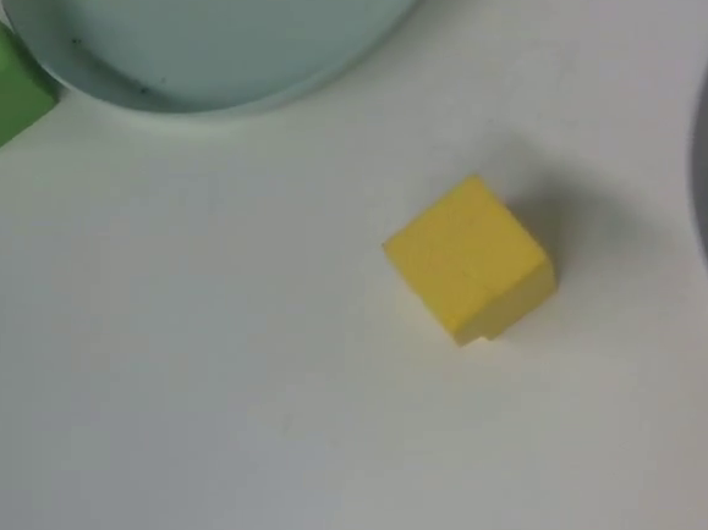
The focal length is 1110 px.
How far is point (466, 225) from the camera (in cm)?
32.0
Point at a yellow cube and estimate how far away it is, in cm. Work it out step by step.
Pixel: (470, 259)
Endpoints: (429, 209), (517, 319)
Apparent size = √((517 - 429)² + (319 - 209)²) = 141 px
Actual size ≈ 4.2 cm
Distance from the camera = focal length · actual size / apparent size = 1110 · 4.2 / 141 = 33.1 cm
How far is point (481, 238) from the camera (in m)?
0.318
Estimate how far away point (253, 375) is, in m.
0.373
